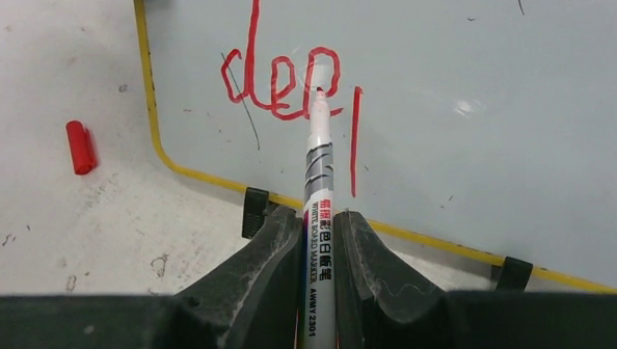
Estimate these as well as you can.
> What's the z-distance of the white-barrelled red marker at 318,175 from the camera? Measure in cm. Tell me briefly.
I'd estimate 15 cm.
> the depth at the point at 46,289? Measure in cm. Tell me briefly.
29 cm or so.
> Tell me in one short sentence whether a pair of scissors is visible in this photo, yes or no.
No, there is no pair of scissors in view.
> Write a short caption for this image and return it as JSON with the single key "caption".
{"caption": "A black gripper holds a white marker over a yellow-edged board with red handwriting."}
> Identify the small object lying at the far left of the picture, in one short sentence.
It is a small red cylinder that looks like a marker cap.
> If you measured straight from the white-barrelled red marker at 318,175 to the point at 437,251 with a ruler, what would you get? Measure in cm. Tell me briefly.
Best guess: 14 cm.
